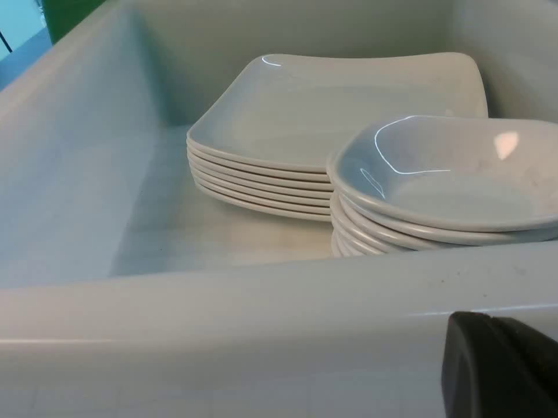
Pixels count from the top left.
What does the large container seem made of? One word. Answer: Plastic
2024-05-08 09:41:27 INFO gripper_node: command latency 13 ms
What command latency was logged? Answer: The logged command latency was 13 ms.
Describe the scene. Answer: A pale container holds a neat pile of squarish white dishes, with a second pile of deeper, glossy white dishes on the right. Part of a black object shows at the bottom right corner, and a bit of green and blue is visible at the top left.
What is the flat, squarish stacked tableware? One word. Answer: Plates
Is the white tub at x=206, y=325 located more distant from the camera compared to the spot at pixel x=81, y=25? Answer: no
